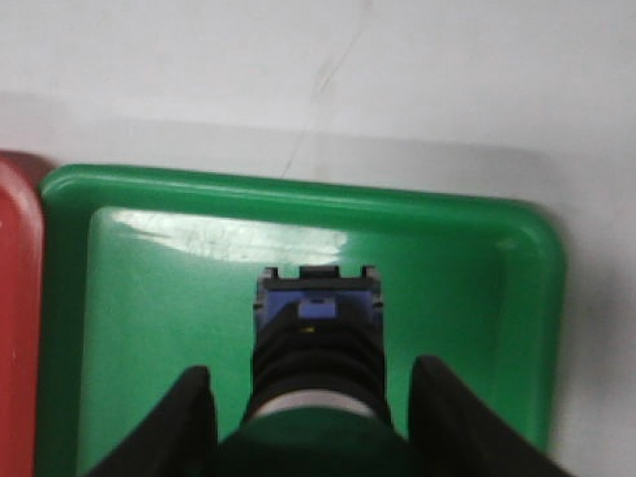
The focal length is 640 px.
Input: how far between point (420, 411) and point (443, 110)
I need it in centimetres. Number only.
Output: 23.0
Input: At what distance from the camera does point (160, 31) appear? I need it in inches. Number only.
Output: 12.7
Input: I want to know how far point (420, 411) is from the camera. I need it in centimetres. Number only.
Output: 10.2
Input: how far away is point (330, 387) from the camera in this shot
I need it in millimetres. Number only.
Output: 111
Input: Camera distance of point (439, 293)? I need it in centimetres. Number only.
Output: 31.6
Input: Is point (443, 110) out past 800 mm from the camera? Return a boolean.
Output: False
